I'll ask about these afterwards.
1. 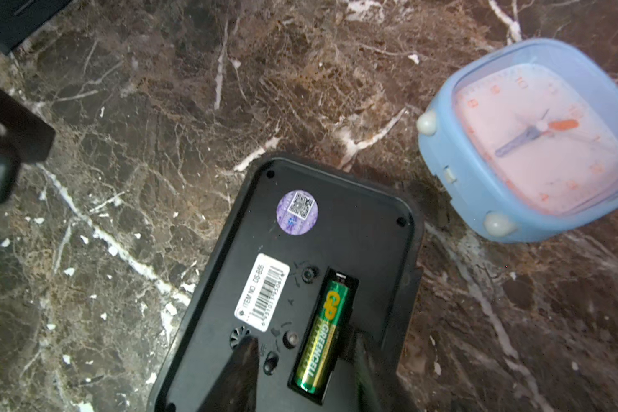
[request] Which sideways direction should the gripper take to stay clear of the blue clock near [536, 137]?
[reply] Left.
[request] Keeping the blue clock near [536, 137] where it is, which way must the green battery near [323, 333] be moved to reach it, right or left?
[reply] Right.
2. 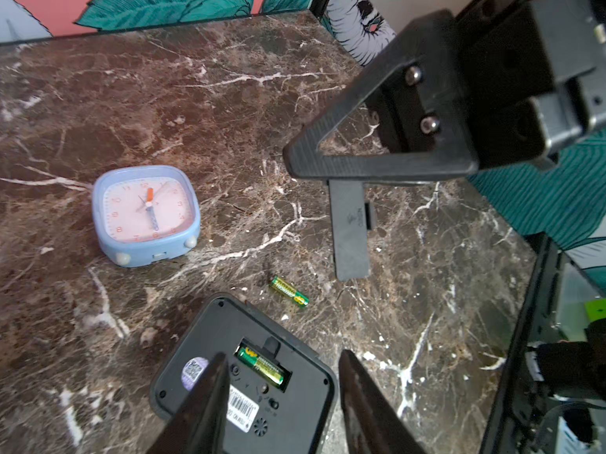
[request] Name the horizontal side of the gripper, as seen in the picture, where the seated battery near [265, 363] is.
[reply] Left.
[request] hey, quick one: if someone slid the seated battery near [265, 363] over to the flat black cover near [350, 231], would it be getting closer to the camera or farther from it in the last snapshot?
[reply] Closer.
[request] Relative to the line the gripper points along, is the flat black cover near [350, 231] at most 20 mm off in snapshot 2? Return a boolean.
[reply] False
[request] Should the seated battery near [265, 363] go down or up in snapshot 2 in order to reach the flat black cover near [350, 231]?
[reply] Up.
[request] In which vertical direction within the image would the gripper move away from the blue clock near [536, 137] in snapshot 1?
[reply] Down.
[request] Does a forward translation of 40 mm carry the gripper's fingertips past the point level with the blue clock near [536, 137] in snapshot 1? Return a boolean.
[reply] False
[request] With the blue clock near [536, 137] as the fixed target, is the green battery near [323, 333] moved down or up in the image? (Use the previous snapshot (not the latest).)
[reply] Up.
